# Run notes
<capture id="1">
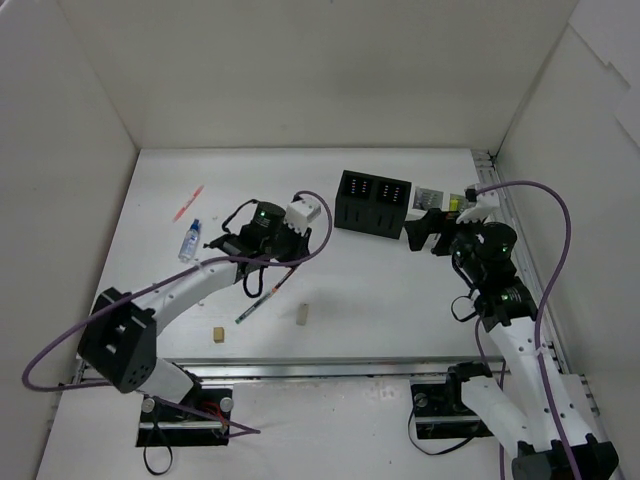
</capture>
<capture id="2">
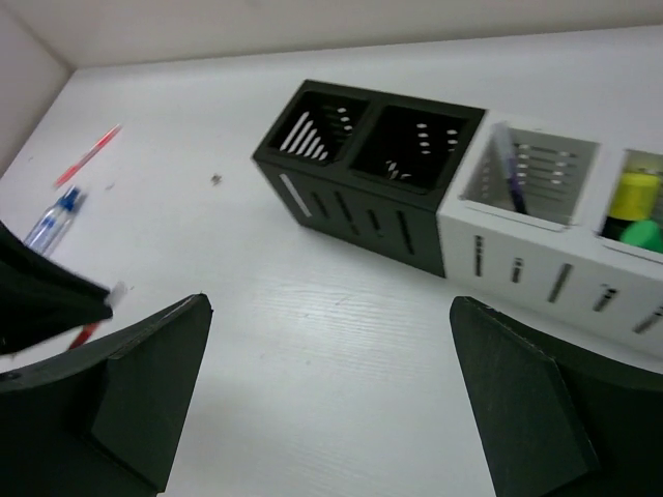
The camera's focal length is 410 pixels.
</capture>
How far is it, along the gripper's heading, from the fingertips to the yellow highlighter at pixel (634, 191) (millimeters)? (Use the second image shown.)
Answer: 137 mm in the pointing direction.
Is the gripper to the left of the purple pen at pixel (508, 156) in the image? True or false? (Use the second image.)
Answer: True.
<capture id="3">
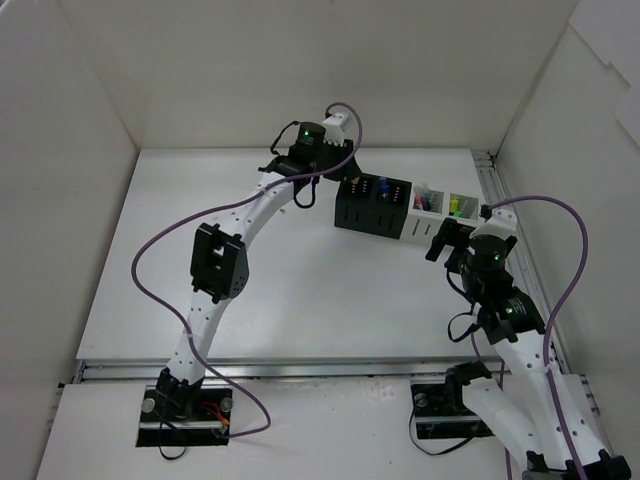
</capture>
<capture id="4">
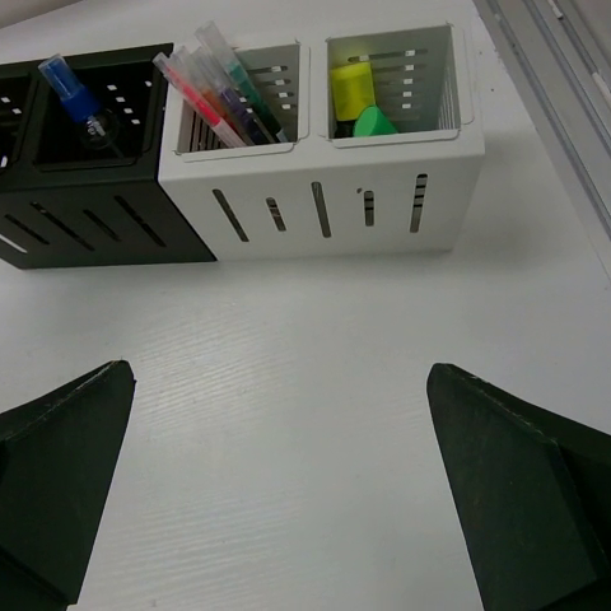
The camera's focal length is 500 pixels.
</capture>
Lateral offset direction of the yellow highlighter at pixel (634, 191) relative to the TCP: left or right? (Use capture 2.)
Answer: Right, judging by the image.
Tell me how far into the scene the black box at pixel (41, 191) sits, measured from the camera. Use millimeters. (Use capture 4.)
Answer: The camera is 317 mm from the black box at pixel (41, 191).
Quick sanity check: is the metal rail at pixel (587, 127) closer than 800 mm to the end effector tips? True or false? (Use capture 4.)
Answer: True.
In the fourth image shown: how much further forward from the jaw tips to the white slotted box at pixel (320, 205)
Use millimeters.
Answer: About 176 mm, forward only.
